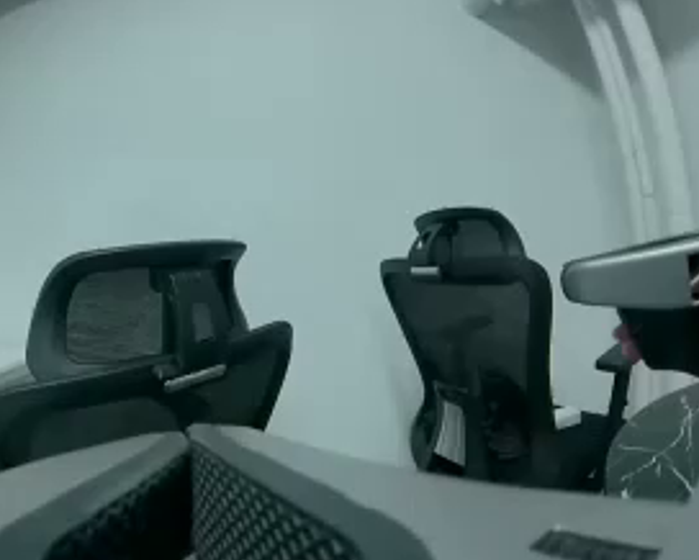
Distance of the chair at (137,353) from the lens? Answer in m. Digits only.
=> 0.40
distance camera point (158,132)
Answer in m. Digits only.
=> 1.43
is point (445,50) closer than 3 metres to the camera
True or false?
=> true
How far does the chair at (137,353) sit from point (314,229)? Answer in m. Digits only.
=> 1.18
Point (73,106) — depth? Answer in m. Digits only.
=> 1.35
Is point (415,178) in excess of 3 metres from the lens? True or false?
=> false
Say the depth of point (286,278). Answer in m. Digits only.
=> 1.53
